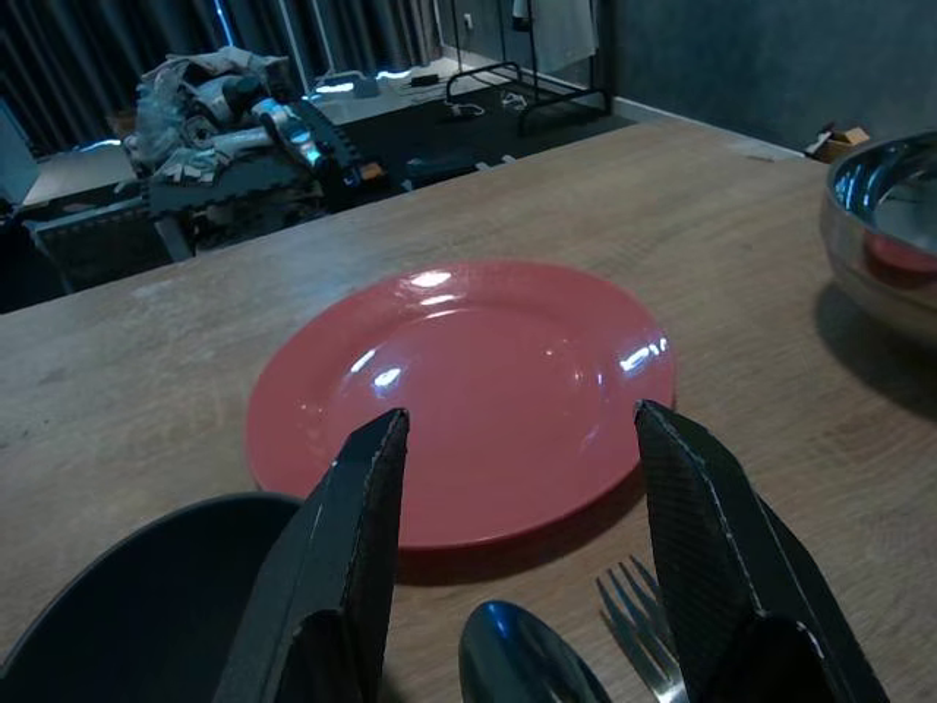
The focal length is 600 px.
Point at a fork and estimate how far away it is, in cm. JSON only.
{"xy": [641, 633], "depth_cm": 18.9}
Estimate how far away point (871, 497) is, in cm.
21.3
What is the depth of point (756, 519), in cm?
7.6
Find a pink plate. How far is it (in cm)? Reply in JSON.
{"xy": [519, 365], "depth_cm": 30.0}
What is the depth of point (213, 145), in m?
1.625
